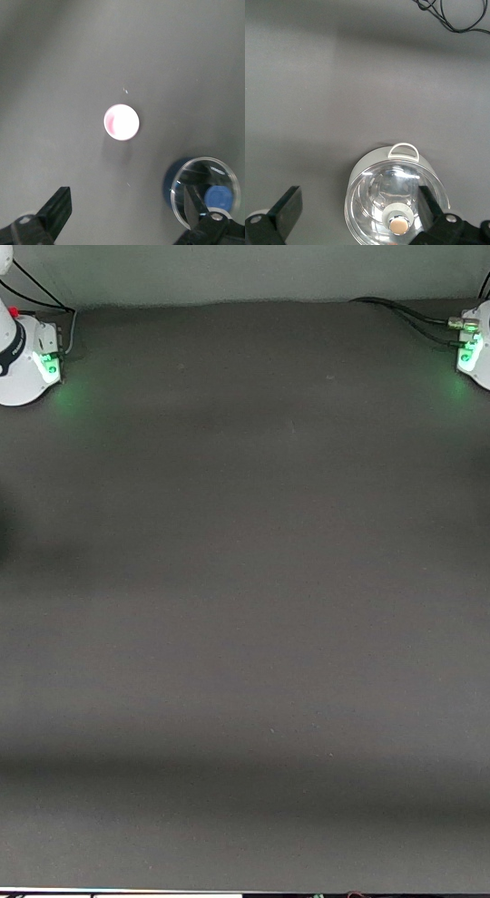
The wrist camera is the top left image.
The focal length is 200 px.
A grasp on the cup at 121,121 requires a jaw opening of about 7.8 cm.
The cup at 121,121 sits 44.2 cm from the camera.
